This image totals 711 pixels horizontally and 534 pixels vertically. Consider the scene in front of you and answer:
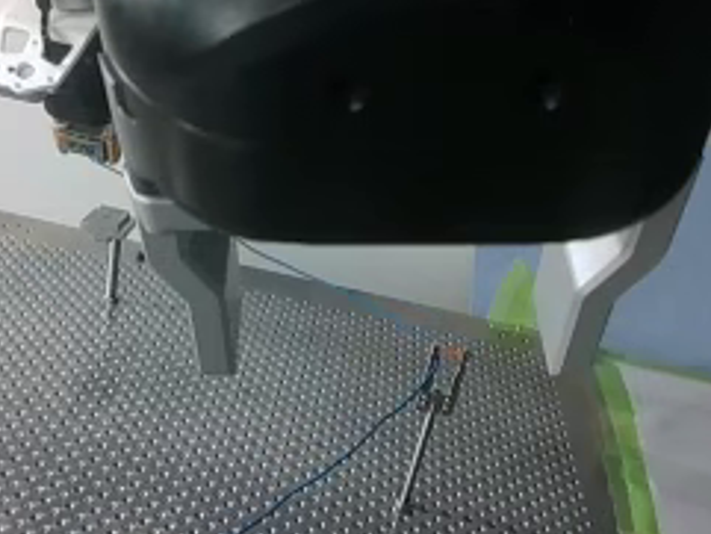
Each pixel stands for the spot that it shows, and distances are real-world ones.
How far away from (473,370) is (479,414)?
0.295 ft

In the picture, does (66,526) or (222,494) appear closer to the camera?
(66,526)

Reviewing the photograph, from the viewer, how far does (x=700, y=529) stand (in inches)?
33.82

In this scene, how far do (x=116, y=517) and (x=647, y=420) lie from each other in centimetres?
60.9

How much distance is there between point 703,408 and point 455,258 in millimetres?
604

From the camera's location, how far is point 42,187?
62.85 inches

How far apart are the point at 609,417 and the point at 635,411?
0.042 m

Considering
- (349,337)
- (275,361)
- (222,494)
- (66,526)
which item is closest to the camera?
(66,526)

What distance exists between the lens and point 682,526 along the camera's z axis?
2.798 ft

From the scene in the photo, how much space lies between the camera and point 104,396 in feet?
2.722

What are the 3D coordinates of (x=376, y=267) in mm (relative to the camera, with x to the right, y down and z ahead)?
(37, 0, 1614)

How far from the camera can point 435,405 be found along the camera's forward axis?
28.80 inches

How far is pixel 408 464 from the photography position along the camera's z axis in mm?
838

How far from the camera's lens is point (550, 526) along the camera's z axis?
2.634ft

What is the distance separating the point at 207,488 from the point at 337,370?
252 millimetres

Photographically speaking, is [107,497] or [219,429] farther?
[219,429]

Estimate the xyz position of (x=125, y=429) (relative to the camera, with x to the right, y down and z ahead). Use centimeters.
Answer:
(-20.7, 14.6, 79.4)

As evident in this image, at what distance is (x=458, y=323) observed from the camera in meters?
1.118

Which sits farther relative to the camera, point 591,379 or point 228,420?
point 591,379

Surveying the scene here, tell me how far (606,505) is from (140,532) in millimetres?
438

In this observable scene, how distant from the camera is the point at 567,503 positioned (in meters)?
0.839

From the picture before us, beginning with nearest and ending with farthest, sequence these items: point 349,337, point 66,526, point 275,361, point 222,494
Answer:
point 66,526 → point 222,494 → point 275,361 → point 349,337

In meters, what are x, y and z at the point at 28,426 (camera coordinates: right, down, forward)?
(-0.286, 0.139, 0.768)
